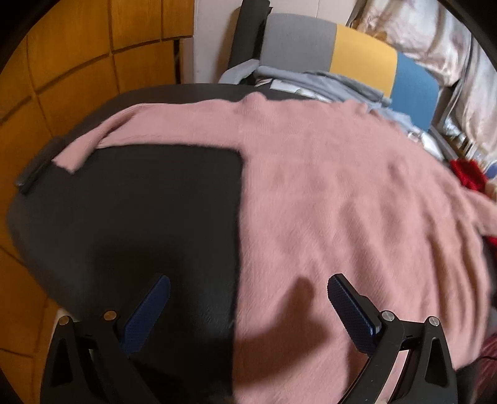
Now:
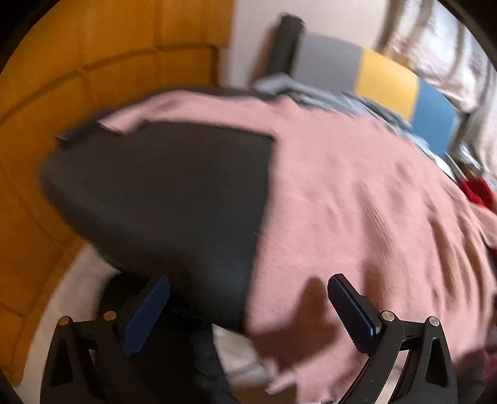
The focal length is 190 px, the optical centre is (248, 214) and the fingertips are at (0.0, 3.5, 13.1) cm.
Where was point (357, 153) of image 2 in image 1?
[339, 153]
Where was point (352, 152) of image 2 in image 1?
[334, 152]
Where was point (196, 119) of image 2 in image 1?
[148, 139]
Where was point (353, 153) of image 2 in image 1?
[335, 153]
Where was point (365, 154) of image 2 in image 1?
[348, 153]
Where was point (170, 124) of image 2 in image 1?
[119, 148]
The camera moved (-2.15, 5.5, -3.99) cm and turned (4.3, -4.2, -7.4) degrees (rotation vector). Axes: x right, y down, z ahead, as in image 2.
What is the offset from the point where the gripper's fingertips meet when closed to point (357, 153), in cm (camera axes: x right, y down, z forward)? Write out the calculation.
In image 1: (339, 153)
Lens distortion: too large to triangulate
Depth ≈ 23.1 cm
Right of the camera ≈ 15.7 cm
Down from the camera ≈ -8.7 cm
From the fingertips = (right, down, depth) - fingertips = (15.7, -8.7, 23.1) - (0.0, 3.5, 13.1) = (15.7, -12.2, 10.0) cm
Between the fingers? no
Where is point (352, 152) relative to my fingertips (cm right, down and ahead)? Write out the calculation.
In image 1: (334, 152)
Lens distortion: too large to triangulate
Depth ≈ 23.1 cm
Right of the camera ≈ 14.9 cm
Down from the camera ≈ -8.8 cm
From the fingertips = (right, down, depth) - fingertips = (14.9, -8.8, 23.1) - (0.0, 3.5, 13.1) = (14.9, -12.3, 10.0) cm
Between the fingers? no
